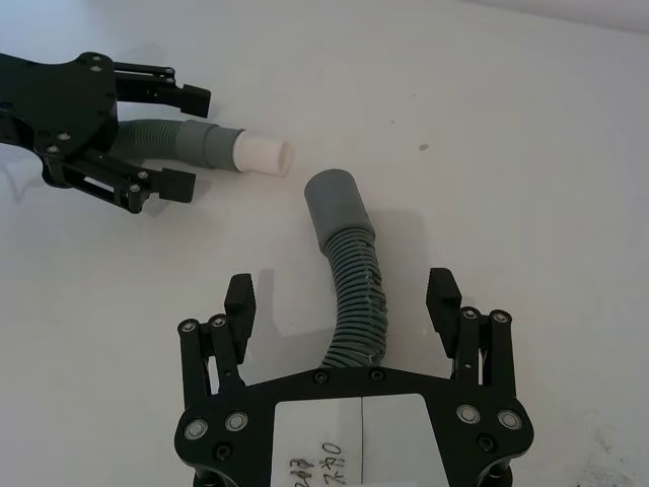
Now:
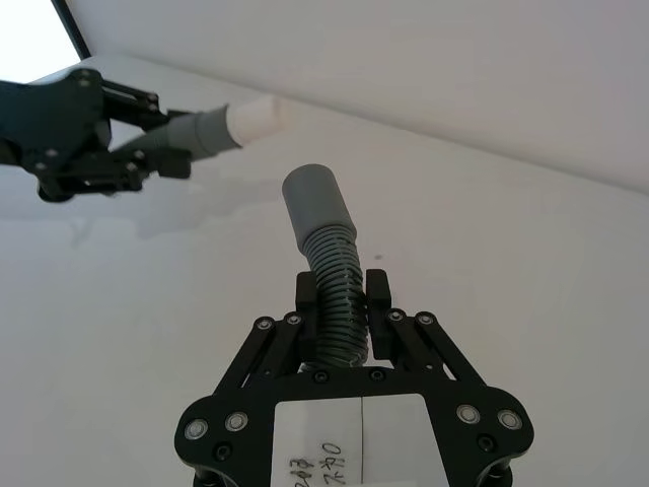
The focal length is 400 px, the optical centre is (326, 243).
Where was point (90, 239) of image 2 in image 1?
hidden
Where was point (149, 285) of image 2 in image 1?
hidden
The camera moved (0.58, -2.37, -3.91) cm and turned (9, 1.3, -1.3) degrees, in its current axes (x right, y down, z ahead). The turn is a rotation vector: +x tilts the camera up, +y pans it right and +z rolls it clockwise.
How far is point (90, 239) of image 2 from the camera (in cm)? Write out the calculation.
Match in image 1: hidden, so can't triangulate
Depth by eye ≈ 35.4 cm
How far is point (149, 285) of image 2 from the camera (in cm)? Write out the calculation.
Match in image 1: hidden, so can't triangulate
Depth by eye ≈ 31.6 cm
